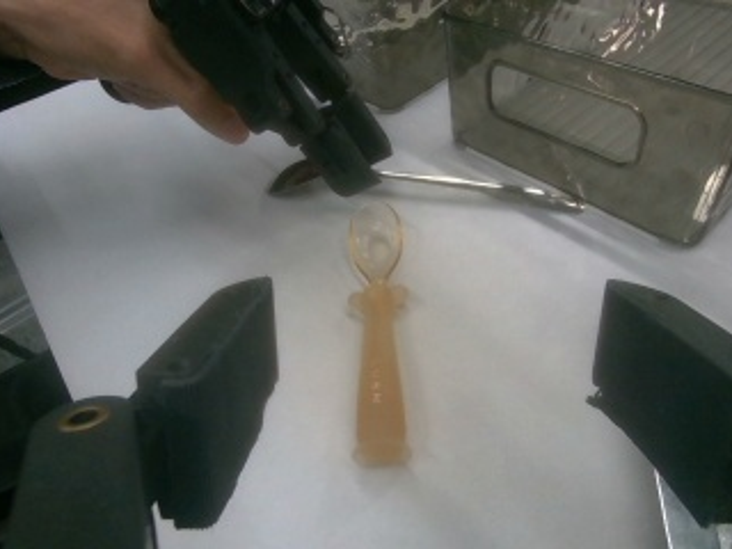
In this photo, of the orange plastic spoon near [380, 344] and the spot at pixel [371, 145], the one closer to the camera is the orange plastic spoon near [380, 344].
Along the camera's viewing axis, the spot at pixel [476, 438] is 18.3 cm out.
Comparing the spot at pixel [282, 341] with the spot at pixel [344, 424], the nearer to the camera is the spot at pixel [344, 424].
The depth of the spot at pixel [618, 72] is 19.1 cm.
